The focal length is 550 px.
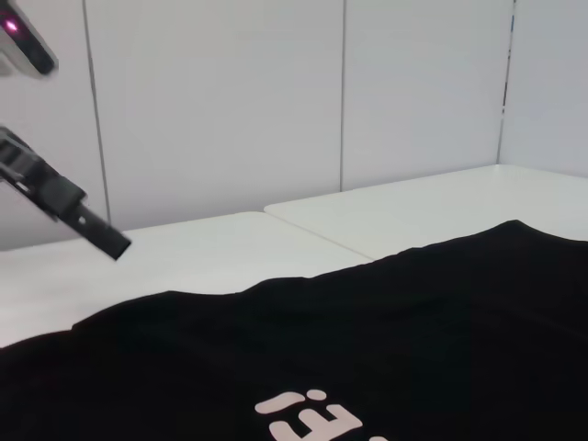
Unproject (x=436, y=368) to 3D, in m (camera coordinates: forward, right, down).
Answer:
(0.426, 0.105, 0.112)

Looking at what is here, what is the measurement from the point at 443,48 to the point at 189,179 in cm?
52.6

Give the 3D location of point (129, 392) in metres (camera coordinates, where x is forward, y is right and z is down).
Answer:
(0.396, -0.120, 0.121)

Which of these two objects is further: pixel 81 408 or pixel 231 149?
pixel 231 149

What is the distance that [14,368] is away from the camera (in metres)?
0.422

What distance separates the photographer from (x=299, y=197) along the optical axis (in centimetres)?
97.1

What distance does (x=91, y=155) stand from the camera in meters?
0.792

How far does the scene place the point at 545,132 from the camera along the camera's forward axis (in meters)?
1.087

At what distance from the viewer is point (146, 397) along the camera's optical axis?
39.1 cm

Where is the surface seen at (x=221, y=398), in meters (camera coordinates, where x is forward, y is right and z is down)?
(0.390, -0.054, 0.123)

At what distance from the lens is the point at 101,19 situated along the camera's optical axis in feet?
2.454

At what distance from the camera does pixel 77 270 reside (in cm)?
64.3

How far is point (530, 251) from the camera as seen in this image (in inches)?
26.65

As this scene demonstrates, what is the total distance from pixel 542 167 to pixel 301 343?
830 mm

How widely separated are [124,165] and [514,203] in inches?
23.76

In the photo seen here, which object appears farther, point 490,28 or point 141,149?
point 490,28

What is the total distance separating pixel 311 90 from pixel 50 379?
2.112ft

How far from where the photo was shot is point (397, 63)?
38.87 inches

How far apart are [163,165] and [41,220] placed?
0.186 metres

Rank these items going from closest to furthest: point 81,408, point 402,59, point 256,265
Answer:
point 81,408
point 256,265
point 402,59

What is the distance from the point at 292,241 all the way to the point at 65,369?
0.360 m

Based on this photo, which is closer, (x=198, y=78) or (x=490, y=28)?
(x=198, y=78)

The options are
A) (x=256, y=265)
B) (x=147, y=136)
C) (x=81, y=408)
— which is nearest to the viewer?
(x=81, y=408)
